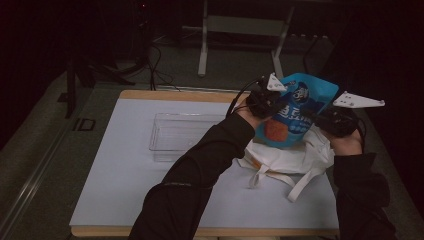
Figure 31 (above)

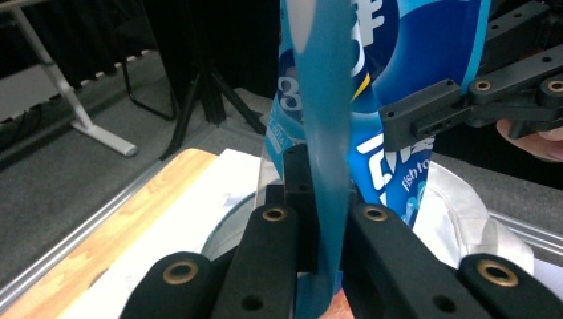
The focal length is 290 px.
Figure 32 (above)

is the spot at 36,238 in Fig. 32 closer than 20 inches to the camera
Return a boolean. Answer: false
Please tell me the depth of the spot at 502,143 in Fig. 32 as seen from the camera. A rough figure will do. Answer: Close to 42 inches.
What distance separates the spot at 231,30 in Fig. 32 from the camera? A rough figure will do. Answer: 53 inches from the camera.
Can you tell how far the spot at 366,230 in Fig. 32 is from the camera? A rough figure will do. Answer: Roughly 3 inches.
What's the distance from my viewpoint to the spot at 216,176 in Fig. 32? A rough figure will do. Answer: It's roughly 18 inches from the lens.
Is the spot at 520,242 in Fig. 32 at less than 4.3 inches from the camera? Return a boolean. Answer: false
